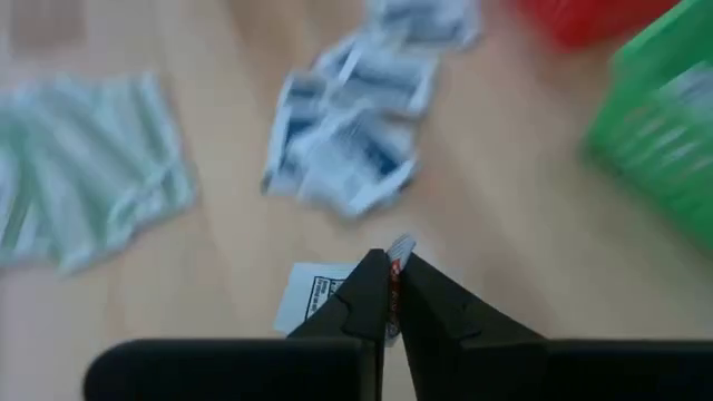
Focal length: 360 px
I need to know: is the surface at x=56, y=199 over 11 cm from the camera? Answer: yes
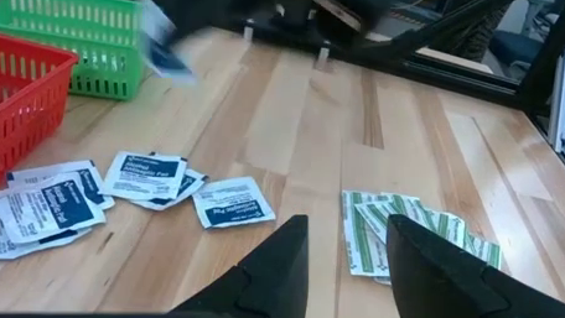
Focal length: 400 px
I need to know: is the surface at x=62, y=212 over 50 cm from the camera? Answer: no
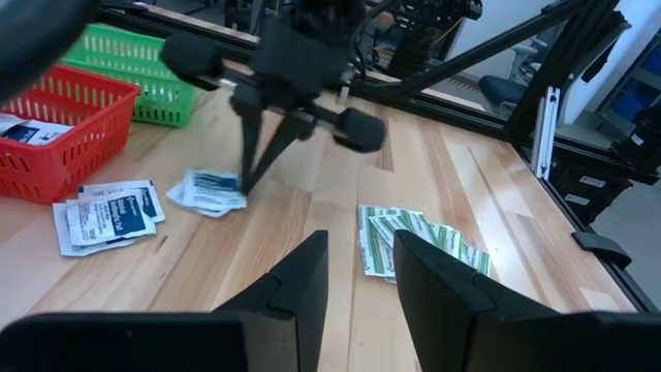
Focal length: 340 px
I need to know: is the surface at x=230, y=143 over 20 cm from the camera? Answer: yes
